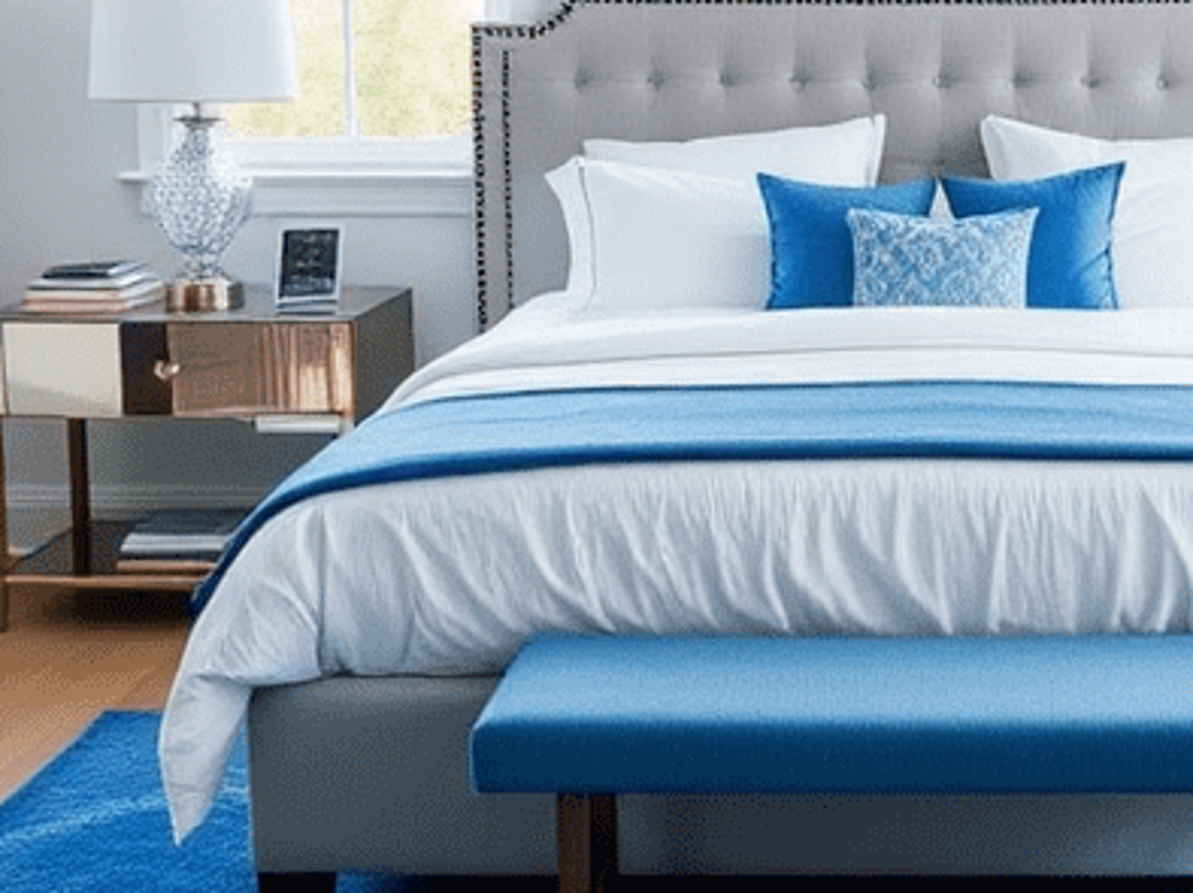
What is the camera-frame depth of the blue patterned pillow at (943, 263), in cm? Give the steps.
Edge pixels: (853, 257), (1028, 259)
Real size across the view ≈ 33.2 cm
Size in the image = √((1028 − 853)² + (259 − 257)²) = 175 px
Focal length ≈ 2400 px
Distance = focal length × real size / size in the image = 2400 × 33.2 / 175 = 455.3 cm
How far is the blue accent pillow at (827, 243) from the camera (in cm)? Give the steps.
Edge pixels: (760, 191), (938, 191)
Real size across the view ≈ 34.8 cm
Size in the image = 938 − 760 = 178 px
Distance = focal length × real size / size in the image = 2400 × 34.8 / 178 = 469.2 cm
